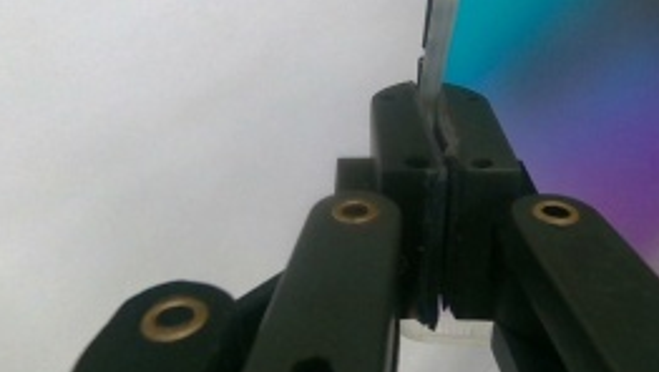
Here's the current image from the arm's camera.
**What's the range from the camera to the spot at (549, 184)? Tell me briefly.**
The depth of the spot at (549, 184) is 14 cm.

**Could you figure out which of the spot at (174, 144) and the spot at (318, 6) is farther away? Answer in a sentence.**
Looking at the spot at (174, 144) and the spot at (318, 6), the one further back is the spot at (318, 6).

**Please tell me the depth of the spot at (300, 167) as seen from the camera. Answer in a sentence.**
From the viewpoint of this photo, the spot at (300, 167) is 30 cm away.

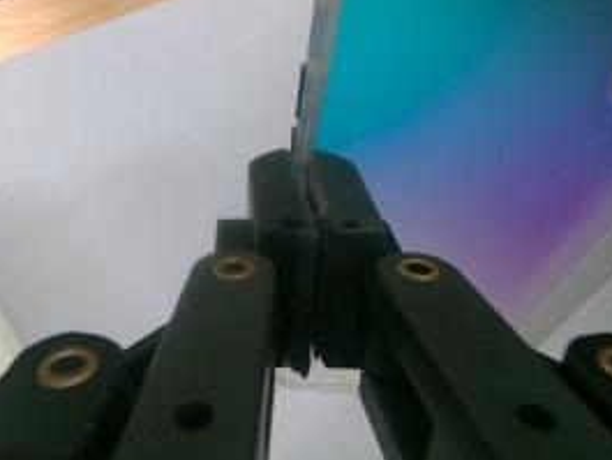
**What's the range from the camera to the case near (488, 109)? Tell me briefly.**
The depth of the case near (488, 109) is 12 cm.

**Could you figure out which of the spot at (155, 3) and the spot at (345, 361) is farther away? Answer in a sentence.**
Looking at the spot at (155, 3) and the spot at (345, 361), the one further back is the spot at (155, 3).

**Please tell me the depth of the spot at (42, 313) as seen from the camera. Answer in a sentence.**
From the viewpoint of this photo, the spot at (42, 313) is 25 cm away.

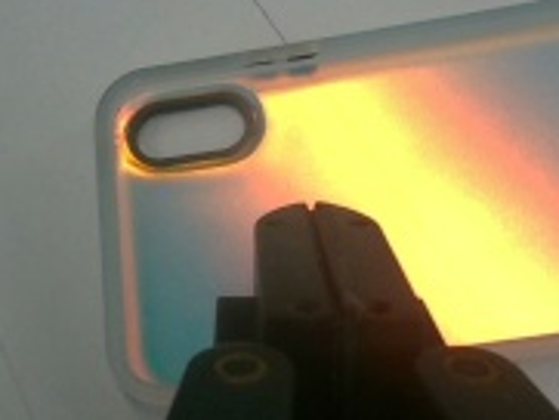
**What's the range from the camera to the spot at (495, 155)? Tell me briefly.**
The depth of the spot at (495, 155) is 15 cm.

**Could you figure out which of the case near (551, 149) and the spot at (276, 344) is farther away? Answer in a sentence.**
Looking at the case near (551, 149) and the spot at (276, 344), the one further back is the case near (551, 149).

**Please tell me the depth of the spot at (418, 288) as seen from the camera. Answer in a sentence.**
From the viewpoint of this photo, the spot at (418, 288) is 14 cm away.

